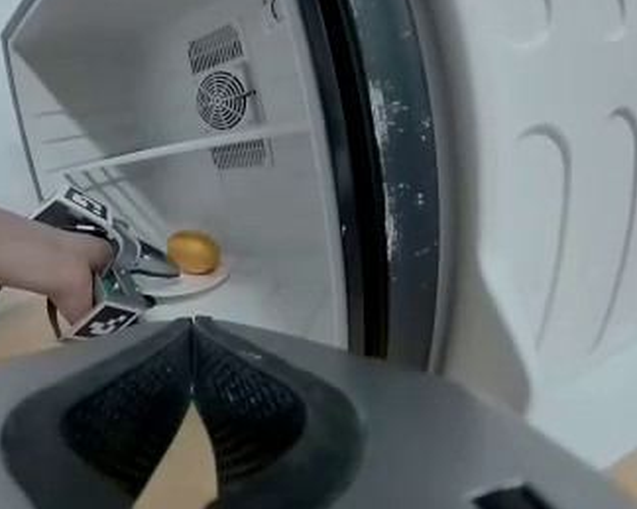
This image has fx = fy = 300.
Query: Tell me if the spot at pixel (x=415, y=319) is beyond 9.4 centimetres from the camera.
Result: Yes.
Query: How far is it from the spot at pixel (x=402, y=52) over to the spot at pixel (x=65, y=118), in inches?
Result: 16.2
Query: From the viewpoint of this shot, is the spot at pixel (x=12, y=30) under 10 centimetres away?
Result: No.
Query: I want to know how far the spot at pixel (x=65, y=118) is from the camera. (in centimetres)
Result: 26.4
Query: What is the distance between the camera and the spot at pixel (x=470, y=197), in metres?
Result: 0.099
